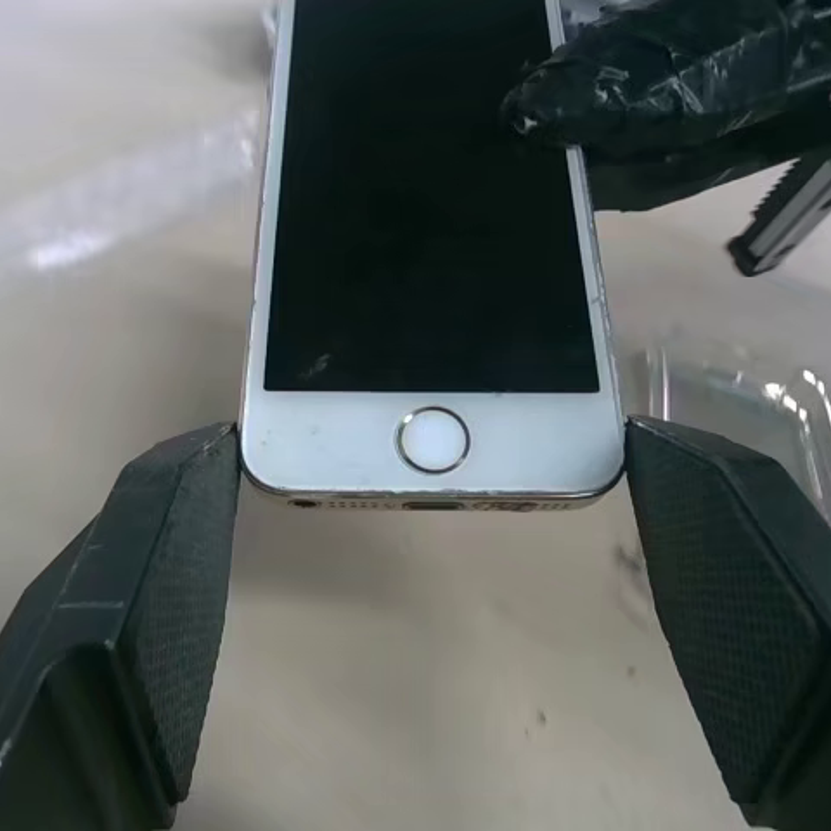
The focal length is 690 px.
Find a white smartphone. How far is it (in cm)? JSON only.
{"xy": [430, 355], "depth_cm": 10.8}
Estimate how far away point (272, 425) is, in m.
0.104
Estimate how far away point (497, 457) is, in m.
0.101
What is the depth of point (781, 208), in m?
0.157
